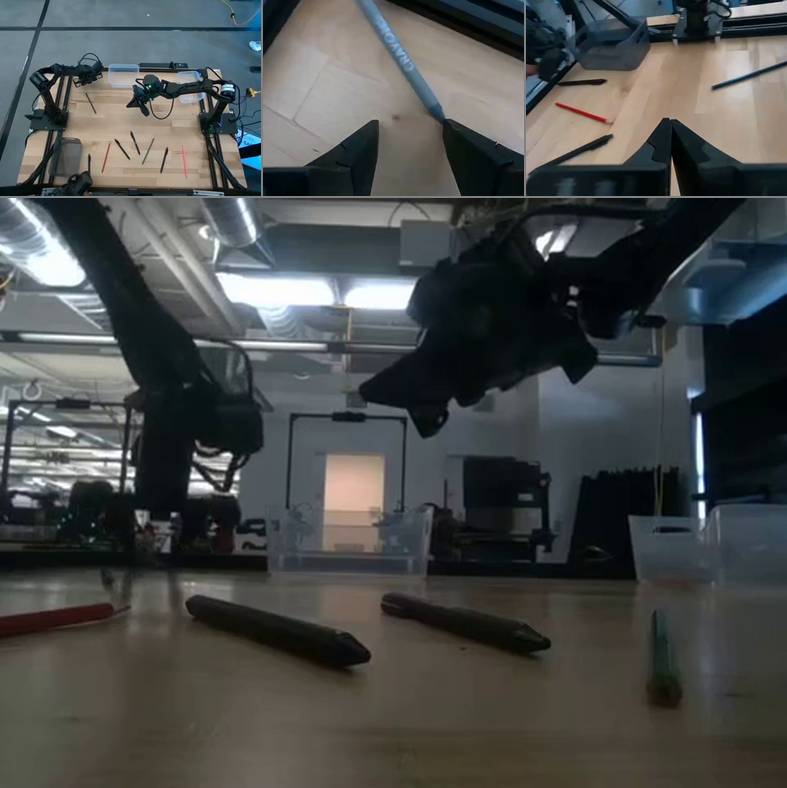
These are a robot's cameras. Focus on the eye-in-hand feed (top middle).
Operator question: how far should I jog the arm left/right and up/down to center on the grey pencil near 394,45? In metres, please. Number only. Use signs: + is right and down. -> [-0.009, -0.045]
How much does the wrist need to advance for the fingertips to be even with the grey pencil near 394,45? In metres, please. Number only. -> 0.028
